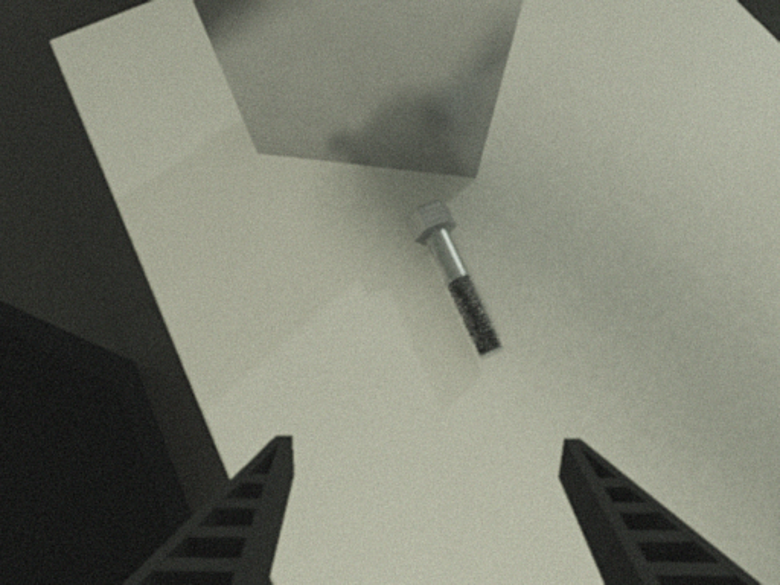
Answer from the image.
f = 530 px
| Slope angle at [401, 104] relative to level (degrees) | 90 |
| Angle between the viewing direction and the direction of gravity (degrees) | 20 |
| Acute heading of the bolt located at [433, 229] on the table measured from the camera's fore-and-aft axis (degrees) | 20 |
